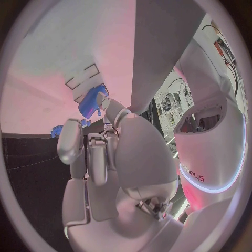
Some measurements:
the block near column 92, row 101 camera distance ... 0.113 meters
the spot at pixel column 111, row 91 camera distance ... 0.171 meters
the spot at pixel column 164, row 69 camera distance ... 0.154 meters
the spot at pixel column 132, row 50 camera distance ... 0.087 meters
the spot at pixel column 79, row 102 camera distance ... 0.122 meters
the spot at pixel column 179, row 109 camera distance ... 2.484 meters
